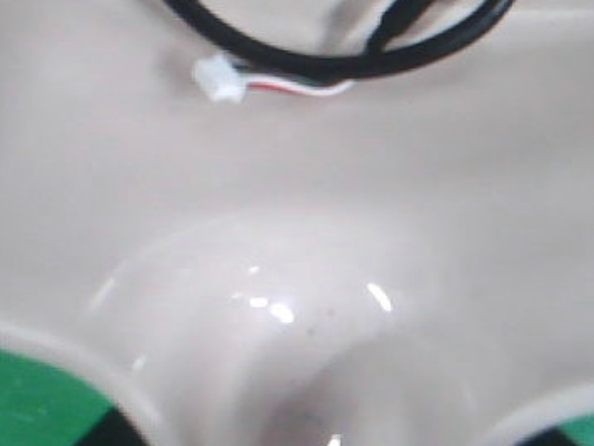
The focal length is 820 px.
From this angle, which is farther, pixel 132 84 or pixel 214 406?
pixel 132 84

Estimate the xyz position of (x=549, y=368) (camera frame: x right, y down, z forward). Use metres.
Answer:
(0.030, 0.017, 0.099)

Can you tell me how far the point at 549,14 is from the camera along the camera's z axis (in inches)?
4.82

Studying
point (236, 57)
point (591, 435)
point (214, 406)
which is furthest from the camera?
point (591, 435)

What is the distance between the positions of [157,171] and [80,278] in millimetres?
22

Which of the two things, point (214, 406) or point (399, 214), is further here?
point (399, 214)

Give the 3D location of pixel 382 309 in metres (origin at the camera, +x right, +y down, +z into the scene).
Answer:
(0.012, 0.012, 0.118)

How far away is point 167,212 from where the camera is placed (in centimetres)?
12.9

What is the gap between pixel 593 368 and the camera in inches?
4.41

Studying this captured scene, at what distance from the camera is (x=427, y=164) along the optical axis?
0.421ft

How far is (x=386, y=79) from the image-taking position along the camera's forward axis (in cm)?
12.6

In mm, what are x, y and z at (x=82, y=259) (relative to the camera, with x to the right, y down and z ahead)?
(-31, 5, 121)

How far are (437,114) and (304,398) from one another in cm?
5.0

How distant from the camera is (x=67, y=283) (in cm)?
11.8

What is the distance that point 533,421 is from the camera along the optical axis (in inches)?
3.52

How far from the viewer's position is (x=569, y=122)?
12.7 cm

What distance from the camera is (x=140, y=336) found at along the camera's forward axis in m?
0.106

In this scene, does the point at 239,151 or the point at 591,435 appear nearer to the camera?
the point at 239,151

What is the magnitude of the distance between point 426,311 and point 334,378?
0.018 metres

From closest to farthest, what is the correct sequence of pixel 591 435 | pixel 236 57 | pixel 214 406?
pixel 214 406, pixel 236 57, pixel 591 435

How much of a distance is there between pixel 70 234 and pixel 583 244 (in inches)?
2.92

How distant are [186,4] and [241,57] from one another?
11mm

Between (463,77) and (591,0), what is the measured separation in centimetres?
2.2
